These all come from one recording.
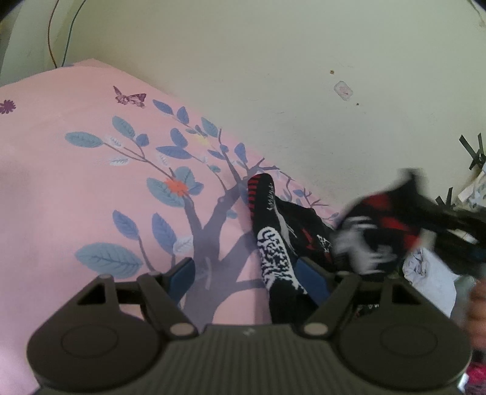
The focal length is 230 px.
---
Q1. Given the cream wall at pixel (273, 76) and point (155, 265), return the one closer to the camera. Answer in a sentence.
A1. That would be point (155, 265).

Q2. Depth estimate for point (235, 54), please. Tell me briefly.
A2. 13.0 inches, roughly.

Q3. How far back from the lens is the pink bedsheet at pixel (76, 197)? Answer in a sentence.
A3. The pink bedsheet at pixel (76, 197) sits about 5.2 inches away.

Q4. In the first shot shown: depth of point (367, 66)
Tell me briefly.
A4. About 12.7 inches from the camera.

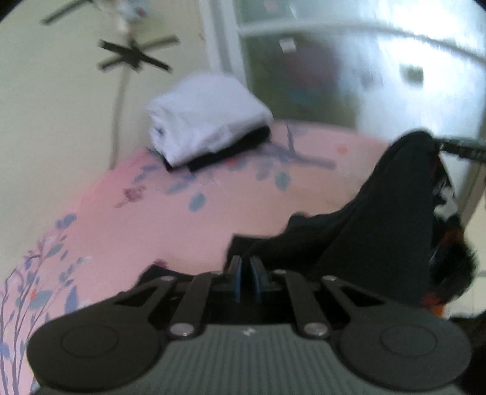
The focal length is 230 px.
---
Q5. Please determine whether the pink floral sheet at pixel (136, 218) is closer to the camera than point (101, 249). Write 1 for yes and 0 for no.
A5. 0

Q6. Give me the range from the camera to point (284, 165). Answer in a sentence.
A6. That's 14.8 inches.

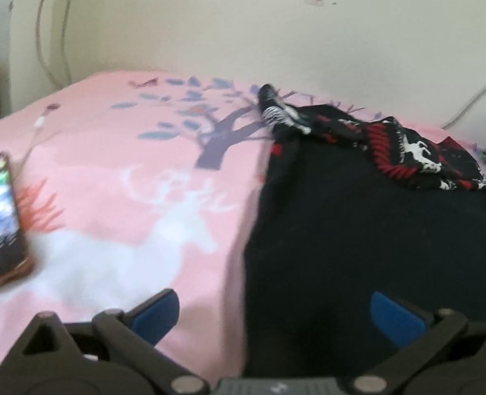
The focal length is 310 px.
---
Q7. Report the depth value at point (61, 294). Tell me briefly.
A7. Roughly 5.8 inches.

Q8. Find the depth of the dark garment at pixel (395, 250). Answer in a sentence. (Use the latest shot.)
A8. I'd estimate 8.1 inches.

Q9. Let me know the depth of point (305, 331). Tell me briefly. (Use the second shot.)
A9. Around 2.3 inches.

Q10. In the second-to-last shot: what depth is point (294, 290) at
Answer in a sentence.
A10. The depth is 3.3 inches.

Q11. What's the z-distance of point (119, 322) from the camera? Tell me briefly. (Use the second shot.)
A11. Looks like 2.2 inches.

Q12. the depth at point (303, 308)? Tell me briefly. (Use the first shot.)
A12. About 7.5 inches.

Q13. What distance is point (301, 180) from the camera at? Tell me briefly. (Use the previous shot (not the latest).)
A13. Approximately 13.3 inches.

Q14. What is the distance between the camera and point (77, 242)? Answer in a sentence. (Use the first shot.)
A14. It's roughly 4.5 inches from the lens.

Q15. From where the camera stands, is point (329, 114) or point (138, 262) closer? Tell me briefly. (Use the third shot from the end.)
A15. Point (138, 262), it seems.

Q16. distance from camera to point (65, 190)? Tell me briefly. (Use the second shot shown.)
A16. Somewhere near 13.8 inches.

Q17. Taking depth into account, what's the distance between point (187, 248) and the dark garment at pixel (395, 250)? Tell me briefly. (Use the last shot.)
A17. Roughly 5.8 inches.

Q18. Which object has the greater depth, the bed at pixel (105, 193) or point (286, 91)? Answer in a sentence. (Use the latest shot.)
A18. The more distant is point (286, 91).

